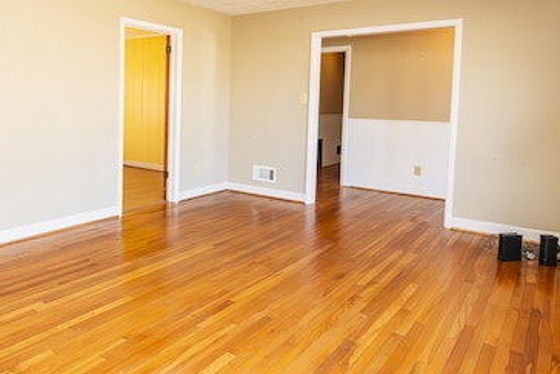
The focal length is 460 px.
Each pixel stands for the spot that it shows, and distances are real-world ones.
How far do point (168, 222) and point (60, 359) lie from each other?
2495mm

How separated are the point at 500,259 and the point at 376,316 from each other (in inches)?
64.3

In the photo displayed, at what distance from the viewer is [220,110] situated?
5.98 meters

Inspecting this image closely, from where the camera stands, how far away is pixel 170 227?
4.43m

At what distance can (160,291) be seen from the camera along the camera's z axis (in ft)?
9.71

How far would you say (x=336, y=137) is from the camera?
28.4 feet

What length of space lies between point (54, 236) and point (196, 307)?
188 centimetres

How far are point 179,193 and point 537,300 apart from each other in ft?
11.9

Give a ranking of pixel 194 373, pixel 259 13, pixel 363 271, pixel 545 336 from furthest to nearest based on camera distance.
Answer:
1. pixel 259 13
2. pixel 363 271
3. pixel 545 336
4. pixel 194 373

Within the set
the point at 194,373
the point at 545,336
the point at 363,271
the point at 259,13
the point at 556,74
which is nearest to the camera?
the point at 194,373

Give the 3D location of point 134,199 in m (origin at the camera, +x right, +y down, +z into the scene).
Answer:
(-1.79, 0.15, 5.44)

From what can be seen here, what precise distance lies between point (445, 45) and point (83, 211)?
16.3 feet

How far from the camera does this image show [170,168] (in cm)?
544

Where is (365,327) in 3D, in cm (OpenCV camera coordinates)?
(44, 75, 274)

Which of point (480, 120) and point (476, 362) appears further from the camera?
point (480, 120)

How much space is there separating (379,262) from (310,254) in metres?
0.53

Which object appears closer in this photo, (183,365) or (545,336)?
(183,365)

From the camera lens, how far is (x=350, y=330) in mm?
2688

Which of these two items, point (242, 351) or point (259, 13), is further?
point (259, 13)

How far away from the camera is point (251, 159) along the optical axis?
6.10 meters

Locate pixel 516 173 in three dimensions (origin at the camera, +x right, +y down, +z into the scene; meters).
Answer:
(2.11, -0.16, 4.57)

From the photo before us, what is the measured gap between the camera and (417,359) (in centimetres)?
246

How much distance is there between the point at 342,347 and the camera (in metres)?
2.51
